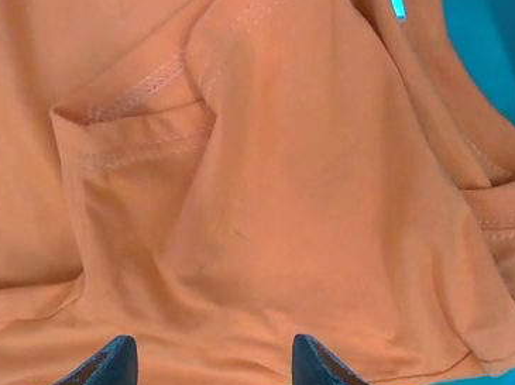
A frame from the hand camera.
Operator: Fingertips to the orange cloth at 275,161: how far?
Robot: About 11.5 cm
